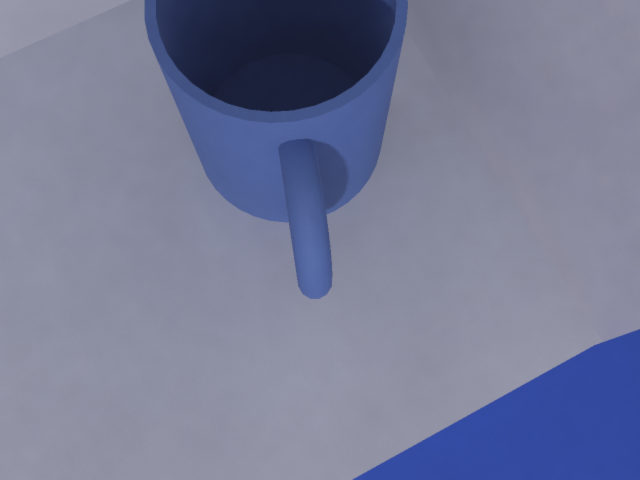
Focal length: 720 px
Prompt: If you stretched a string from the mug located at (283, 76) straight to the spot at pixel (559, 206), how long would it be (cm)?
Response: 11.0 centimetres

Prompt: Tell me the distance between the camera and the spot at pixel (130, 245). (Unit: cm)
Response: 25.4 centimetres

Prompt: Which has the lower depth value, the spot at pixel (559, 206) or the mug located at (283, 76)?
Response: the spot at pixel (559, 206)

